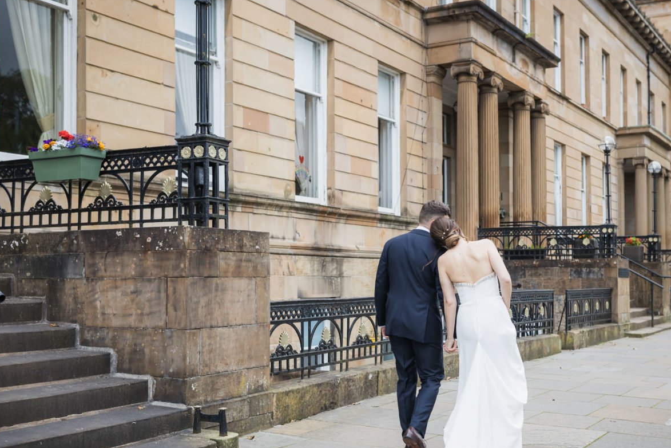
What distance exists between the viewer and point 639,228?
116 feet

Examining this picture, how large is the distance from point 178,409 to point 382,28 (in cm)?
1362

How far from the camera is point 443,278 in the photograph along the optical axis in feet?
20.7

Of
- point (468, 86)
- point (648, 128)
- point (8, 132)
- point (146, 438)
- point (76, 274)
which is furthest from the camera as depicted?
point (648, 128)

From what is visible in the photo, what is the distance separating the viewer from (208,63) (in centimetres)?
745

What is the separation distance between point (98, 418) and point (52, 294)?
73.4 inches

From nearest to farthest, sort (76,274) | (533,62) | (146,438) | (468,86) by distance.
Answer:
(146,438) < (76,274) < (468,86) < (533,62)

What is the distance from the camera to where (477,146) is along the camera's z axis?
67.4 ft

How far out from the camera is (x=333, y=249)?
1611cm

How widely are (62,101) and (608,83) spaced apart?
28.9 m

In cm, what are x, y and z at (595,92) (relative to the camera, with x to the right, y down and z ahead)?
(1112, -561, 3281)

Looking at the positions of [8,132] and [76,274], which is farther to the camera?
[8,132]

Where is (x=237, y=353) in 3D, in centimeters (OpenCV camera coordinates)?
(-92, 121, 716)

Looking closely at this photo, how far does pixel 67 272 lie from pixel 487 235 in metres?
15.3

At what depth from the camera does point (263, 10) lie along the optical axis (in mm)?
14682

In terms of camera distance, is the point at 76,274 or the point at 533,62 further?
the point at 533,62

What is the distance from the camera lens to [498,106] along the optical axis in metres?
25.3

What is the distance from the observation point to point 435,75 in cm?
2036

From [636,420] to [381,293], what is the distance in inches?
136

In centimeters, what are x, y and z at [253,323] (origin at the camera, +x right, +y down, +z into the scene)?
(-79, 95, 737)

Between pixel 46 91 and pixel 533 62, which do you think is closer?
pixel 46 91

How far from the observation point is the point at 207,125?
7236 mm

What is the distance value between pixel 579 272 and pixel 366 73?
23.1ft
